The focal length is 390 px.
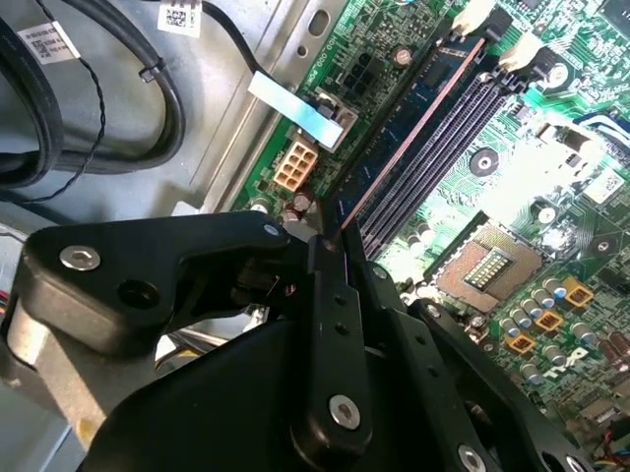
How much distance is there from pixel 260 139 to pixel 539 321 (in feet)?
0.52

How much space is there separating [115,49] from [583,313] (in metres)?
0.25

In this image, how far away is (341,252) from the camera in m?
0.12

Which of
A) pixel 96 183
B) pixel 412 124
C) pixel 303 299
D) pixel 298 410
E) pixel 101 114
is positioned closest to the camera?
pixel 298 410

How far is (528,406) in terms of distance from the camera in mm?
90

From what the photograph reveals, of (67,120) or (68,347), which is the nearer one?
(68,347)

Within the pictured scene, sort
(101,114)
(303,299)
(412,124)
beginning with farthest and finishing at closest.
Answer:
1. (101,114)
2. (412,124)
3. (303,299)

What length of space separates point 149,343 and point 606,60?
176 millimetres

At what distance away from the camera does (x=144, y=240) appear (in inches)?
3.21

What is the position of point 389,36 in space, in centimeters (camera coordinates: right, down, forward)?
(2.7, -7.1, 13.7)

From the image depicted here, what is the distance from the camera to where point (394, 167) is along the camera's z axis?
0.16 m

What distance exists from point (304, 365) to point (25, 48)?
0.14 metres

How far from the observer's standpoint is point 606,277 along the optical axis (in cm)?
18.7

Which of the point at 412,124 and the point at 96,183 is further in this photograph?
the point at 96,183

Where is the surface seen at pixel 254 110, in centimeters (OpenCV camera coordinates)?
(-2.5, -5.2, 16.1)

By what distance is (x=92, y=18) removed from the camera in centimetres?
13.0

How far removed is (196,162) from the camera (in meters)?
0.17

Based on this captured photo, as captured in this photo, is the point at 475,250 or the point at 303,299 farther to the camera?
the point at 475,250

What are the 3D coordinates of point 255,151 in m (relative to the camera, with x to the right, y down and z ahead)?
(-0.025, -0.036, 0.167)

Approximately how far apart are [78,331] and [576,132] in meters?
0.18

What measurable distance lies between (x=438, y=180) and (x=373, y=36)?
60 mm

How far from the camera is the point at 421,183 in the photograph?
15.9 centimetres

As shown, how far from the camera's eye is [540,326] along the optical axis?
0.20 meters
